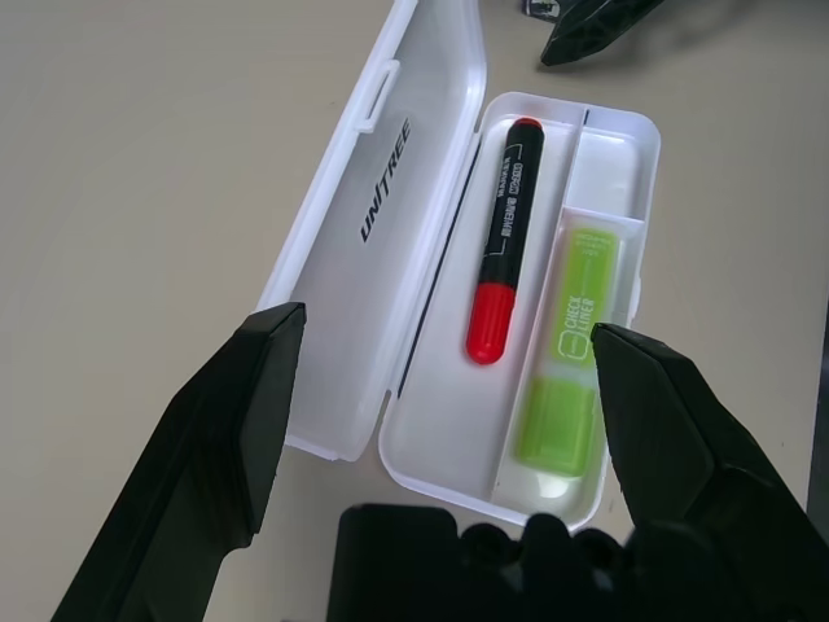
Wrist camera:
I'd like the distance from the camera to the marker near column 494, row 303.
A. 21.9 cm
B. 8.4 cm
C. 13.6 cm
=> A.
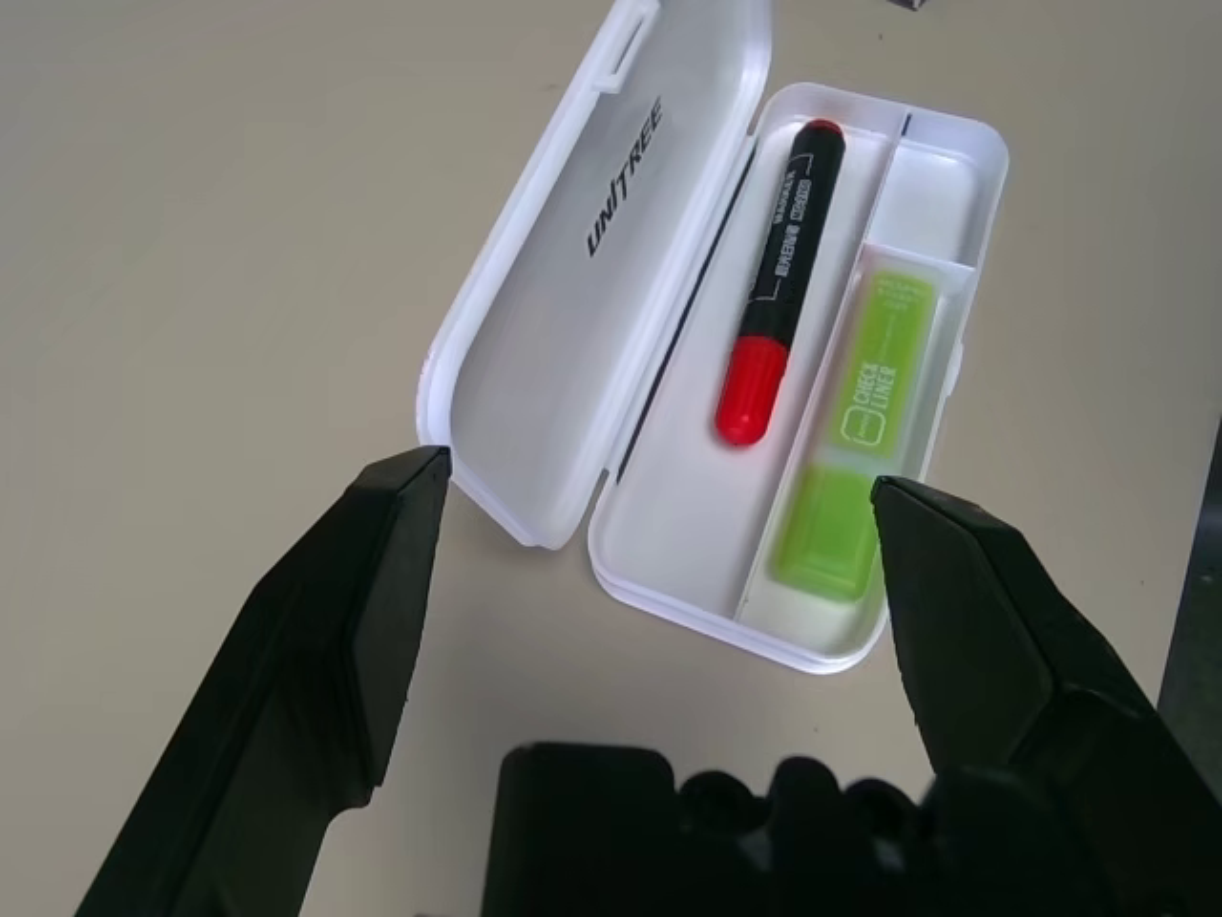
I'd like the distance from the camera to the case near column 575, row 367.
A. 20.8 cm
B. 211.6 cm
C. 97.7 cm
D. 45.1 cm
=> A.
